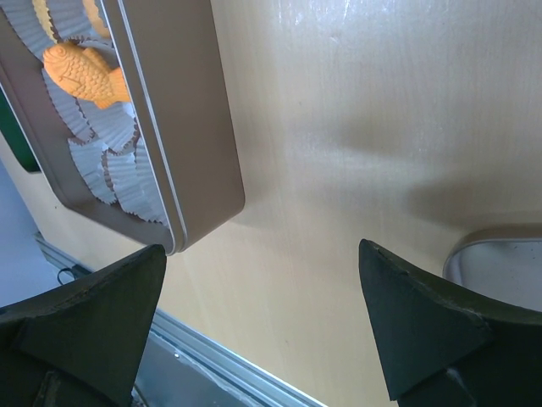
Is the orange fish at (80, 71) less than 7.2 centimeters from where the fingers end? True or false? False
